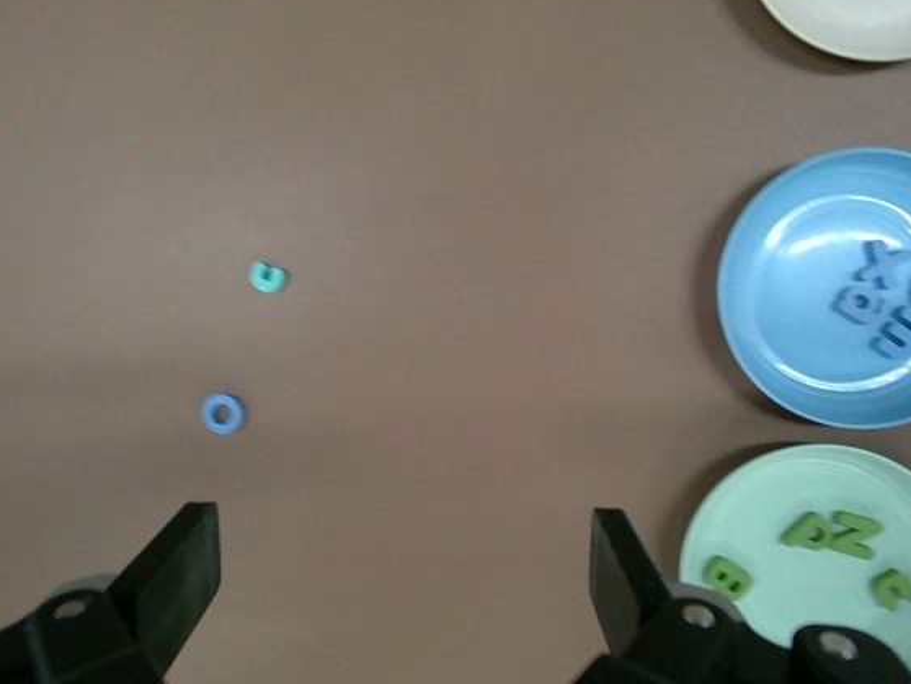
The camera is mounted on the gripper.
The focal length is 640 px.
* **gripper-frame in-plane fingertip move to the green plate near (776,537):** 26.0 centimetres to the right, 14.5 centimetres down.
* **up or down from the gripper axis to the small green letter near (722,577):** Down.
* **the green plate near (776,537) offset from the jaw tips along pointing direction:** 29.9 centimetres.
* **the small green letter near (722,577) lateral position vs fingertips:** 21.9 centimetres to the right.
